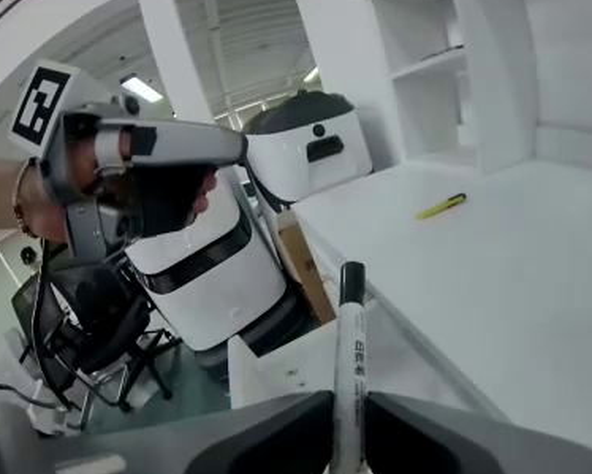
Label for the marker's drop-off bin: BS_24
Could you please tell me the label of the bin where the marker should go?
BS_24
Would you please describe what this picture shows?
A gripper holds a marker upright beside a white table with a yellow item on it, while a person's hand holds another device at the left and white machines and an office chair stand in the background.
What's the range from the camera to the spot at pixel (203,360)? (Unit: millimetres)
1094 millimeters
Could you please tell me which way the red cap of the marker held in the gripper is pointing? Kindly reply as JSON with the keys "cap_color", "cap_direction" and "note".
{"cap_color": "black", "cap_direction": "up", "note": "The marker's cap is black, not red."}
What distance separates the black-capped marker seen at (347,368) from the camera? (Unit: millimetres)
106 millimeters
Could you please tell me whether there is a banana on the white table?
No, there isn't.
